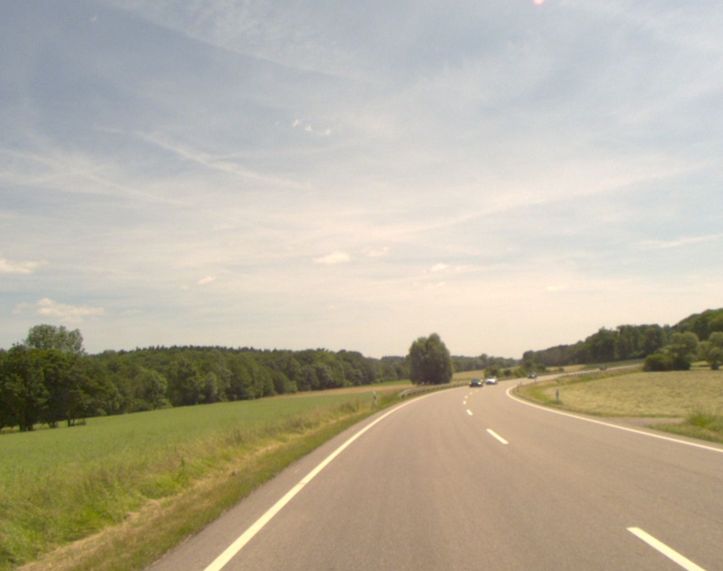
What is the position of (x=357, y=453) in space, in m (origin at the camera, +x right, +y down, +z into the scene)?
(-0.06, 3.82, 12.85)

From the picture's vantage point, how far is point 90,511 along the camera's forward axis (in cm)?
779

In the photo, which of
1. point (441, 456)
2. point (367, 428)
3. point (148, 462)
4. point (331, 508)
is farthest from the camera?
point (367, 428)

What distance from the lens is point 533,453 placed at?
477 inches

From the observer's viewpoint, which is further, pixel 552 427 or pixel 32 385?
pixel 32 385

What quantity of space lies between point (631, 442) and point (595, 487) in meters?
6.21

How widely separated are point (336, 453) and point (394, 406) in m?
21.1

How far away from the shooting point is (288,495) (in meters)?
8.38

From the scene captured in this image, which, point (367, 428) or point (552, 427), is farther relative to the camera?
point (367, 428)

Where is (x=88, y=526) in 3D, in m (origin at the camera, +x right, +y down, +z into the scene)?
(-3.51, 3.11, 7.36)

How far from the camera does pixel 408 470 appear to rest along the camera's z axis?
10.2 m

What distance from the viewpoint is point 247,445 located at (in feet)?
55.4

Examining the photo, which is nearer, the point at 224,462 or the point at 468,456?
the point at 468,456

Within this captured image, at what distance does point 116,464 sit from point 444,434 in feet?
29.8

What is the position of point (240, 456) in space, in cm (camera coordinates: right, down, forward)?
(-295, 422, 1412)

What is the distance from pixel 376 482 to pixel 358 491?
0.78 meters

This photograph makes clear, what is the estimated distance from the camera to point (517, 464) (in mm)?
10498

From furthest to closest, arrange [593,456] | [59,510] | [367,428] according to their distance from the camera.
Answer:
[367,428] → [593,456] → [59,510]

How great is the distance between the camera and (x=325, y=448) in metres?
14.0

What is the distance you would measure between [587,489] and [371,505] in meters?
3.25

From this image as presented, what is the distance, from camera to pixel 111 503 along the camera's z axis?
8.28m

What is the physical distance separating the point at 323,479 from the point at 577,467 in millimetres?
4577

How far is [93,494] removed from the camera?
8.43 m
